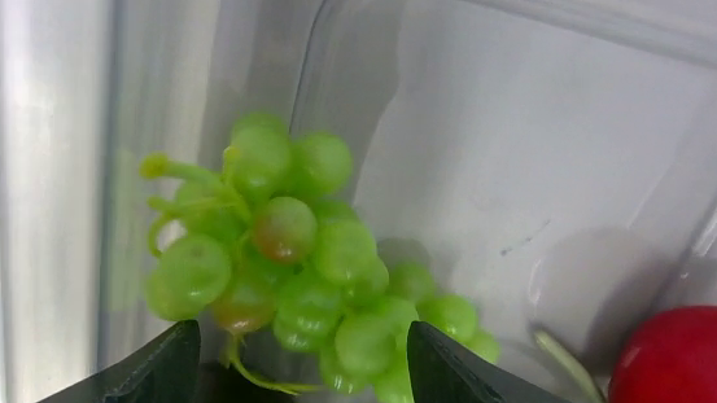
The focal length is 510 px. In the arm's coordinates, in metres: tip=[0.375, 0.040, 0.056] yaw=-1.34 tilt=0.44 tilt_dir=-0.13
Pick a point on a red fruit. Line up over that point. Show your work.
Red fruit: pixel (663, 382)
Spot straight below the gripper: (300, 327)
Offset right in the image ≈ 0.147 m
Offset up in the image ≈ -0.049 m
Image right, in the arm's axes = (cos(yaw), sin(yaw)) = (cos(-1.34), sin(-1.34)) = (0.229, -0.973)
Image up, in the arm's axes = (-sin(yaw), cos(yaw)) = (0.973, 0.229)
Move = offset right × image right + offset up × image up = 0.147 × (0.229, -0.973) + (-0.049) × (0.973, 0.229) = (-0.014, -0.154) m
Goal = tip + move = (0.375, 0.040) + (-0.014, -0.154) = (0.361, -0.114) m
Length of the move = √((-0.014)² + (-0.154)²) = 0.155 m
Lined up to begin with (within 0.02 m)? 0.155 ≥ 0.02, so no
